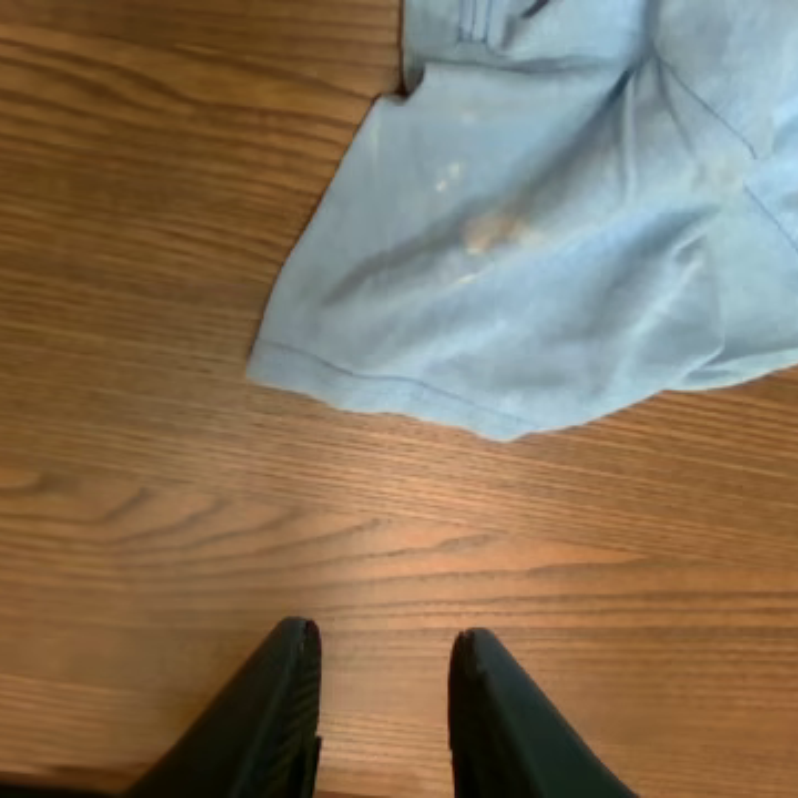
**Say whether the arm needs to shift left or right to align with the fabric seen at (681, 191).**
Easy: right.

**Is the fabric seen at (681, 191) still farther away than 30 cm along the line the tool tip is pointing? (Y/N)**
N

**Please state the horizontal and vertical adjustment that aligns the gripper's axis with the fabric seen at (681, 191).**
Shift 9.6 cm to the right and 3.0 cm up.

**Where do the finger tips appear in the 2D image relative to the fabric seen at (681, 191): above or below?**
In the 2D image, the finger tips are below the fabric seen at (681, 191).

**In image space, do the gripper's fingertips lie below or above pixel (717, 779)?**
The gripper's fingertips appear above pixel (717, 779) in the photo.

